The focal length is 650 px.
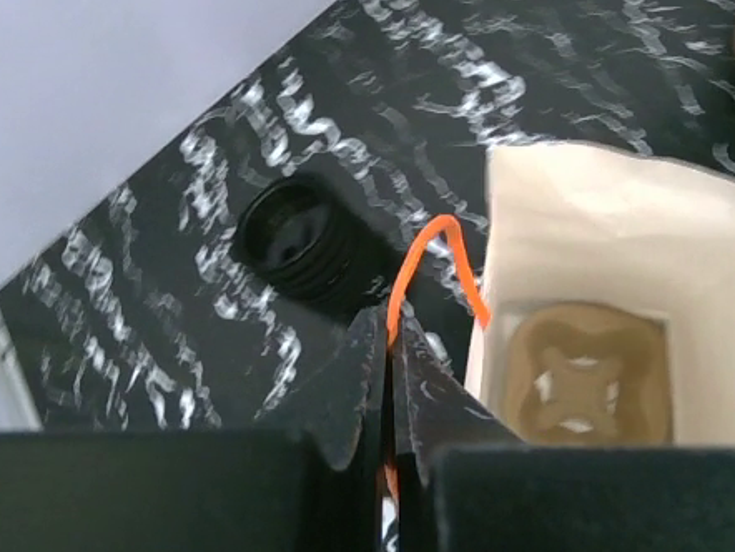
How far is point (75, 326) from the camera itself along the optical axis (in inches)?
25.33

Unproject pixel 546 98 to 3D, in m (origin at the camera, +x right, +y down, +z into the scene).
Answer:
(0.149, -0.148, 0.527)

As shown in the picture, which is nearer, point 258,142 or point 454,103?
point 454,103

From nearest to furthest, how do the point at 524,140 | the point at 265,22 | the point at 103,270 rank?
the point at 524,140
the point at 265,22
the point at 103,270

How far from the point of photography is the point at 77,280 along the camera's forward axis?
658mm

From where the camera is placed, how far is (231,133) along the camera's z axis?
636mm

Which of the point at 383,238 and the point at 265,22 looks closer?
the point at 383,238

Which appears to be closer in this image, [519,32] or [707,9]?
[707,9]

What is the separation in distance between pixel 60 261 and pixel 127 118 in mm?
169

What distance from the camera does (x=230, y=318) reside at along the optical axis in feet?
1.912

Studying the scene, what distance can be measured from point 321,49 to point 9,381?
0.457 meters

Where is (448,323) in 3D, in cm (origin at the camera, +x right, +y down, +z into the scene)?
(6.4, 3.7, 50.9)

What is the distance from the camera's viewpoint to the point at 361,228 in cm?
50.2

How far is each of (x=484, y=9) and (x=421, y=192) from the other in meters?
0.182

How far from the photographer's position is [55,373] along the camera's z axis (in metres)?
0.638

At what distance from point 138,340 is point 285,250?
0.677ft

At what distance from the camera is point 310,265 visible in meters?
0.465

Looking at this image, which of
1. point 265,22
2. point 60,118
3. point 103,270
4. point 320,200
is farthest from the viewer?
point 103,270

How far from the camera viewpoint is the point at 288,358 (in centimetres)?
55.2

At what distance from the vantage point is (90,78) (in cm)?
55.8

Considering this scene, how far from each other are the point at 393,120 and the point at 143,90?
23.1 cm

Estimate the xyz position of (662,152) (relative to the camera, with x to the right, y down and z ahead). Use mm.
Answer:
(227, -95, 482)
